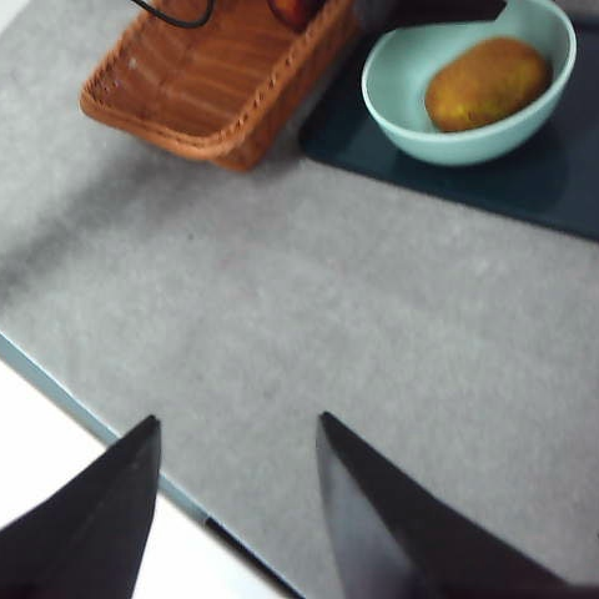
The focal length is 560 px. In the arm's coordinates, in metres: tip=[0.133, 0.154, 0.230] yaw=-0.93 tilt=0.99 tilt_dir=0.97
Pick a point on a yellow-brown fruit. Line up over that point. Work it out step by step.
Yellow-brown fruit: at (488, 81)
Going straight down, the gripper lands at: (422, 552)
Error right in the image ≈ 0.089 m
Error up in the image ≈ 0.248 m
Image right, in the arm's axes = (cos(yaw), sin(yaw)) = (cos(-0.93), sin(-0.93)) = (0.598, -0.802)
Image up, in the arm's axes = (-sin(yaw), cos(yaw)) = (0.802, 0.598)
Move = error right × image right + error up × image up = 0.089 × (0.598, -0.802) + 0.248 × (0.802, 0.598) = (0.252, 0.077) m
Target = tip + move = (0.133, 0.154) + (0.252, 0.077) = (0.385, 0.231) m
Length of the move = √(0.252² + 0.077²) = 0.264 m
Lined up before moving (within 0.02 m)? 0.264 ≥ 0.02, so no
